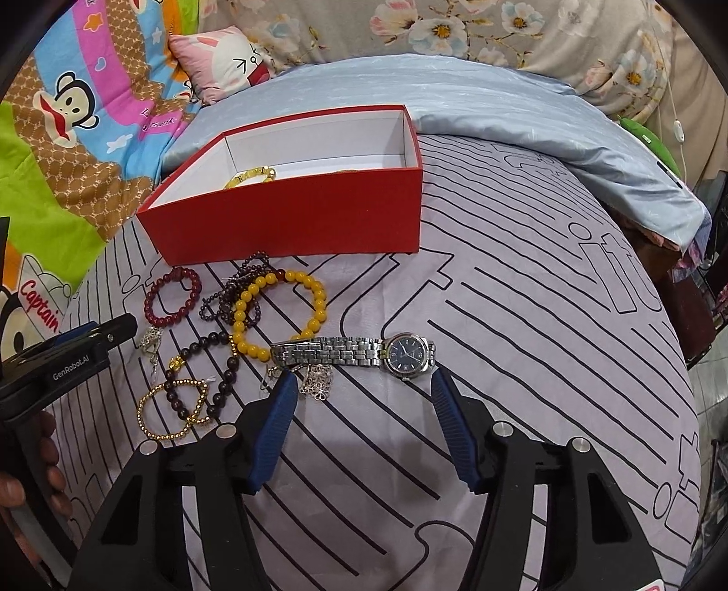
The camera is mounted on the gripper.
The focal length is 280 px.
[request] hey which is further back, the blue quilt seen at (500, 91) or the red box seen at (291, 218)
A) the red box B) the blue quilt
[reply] B)
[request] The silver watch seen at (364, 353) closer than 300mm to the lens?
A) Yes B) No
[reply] A)
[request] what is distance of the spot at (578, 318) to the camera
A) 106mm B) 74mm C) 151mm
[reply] C)
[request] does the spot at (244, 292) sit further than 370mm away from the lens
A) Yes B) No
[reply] B)
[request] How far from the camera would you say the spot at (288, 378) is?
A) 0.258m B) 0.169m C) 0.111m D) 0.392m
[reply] C)
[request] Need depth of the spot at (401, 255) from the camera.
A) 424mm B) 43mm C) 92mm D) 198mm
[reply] D)
